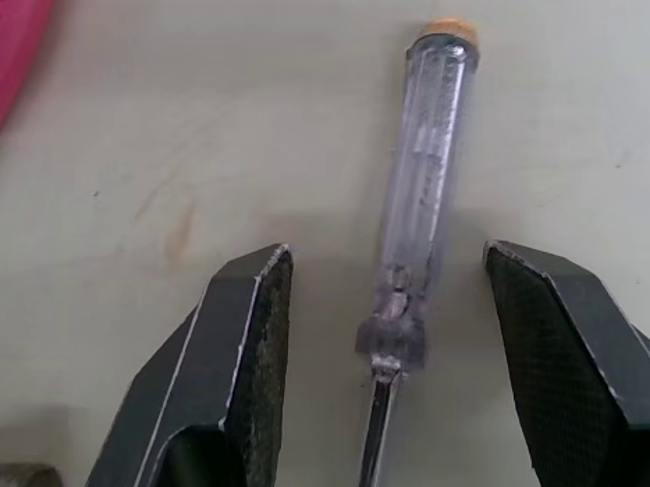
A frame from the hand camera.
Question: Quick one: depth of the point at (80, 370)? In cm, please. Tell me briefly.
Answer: Close to 9.9 cm.

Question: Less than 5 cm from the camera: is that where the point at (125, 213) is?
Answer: no

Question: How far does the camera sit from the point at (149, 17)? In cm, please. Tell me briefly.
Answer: That's 12.1 cm.

